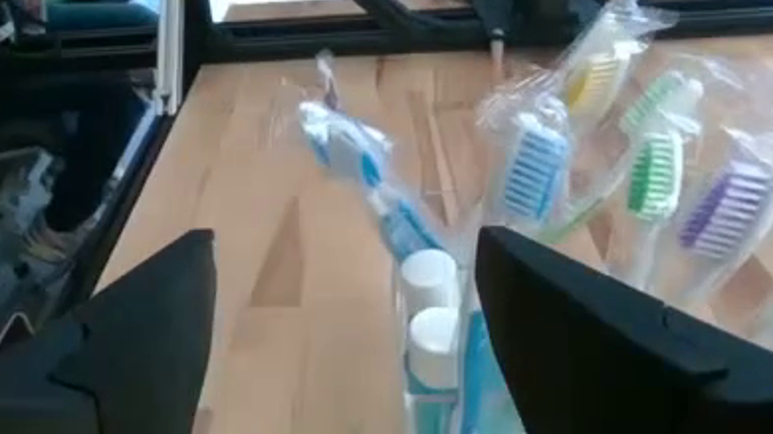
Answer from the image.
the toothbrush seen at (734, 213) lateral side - right
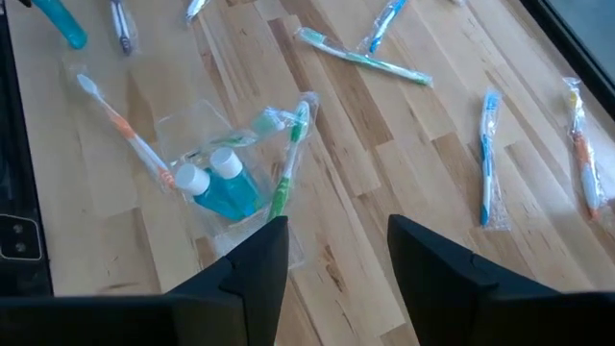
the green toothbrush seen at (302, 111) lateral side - left
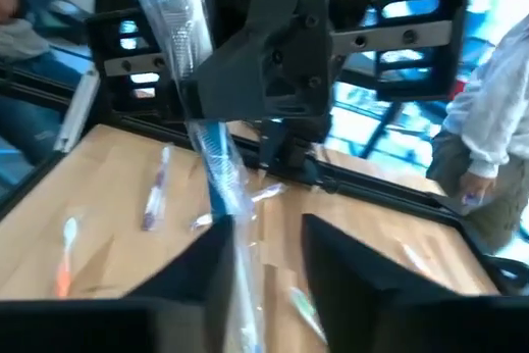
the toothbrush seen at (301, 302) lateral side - right
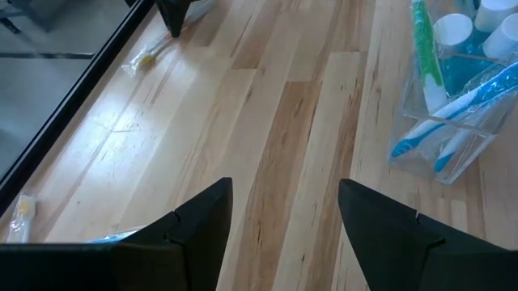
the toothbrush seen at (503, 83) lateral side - right
